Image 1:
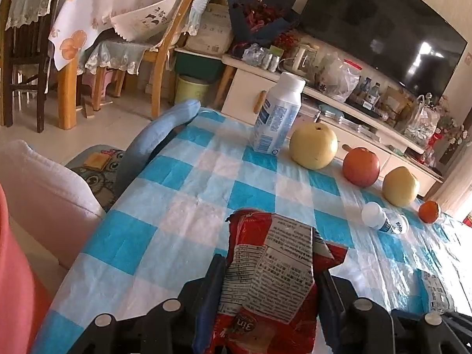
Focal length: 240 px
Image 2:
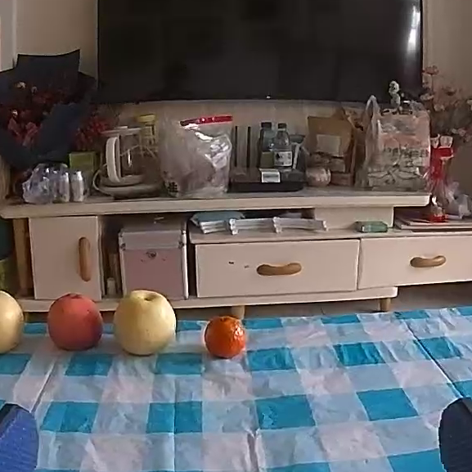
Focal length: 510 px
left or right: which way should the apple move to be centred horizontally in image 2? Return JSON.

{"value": "right"}

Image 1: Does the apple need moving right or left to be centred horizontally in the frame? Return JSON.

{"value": "left"}

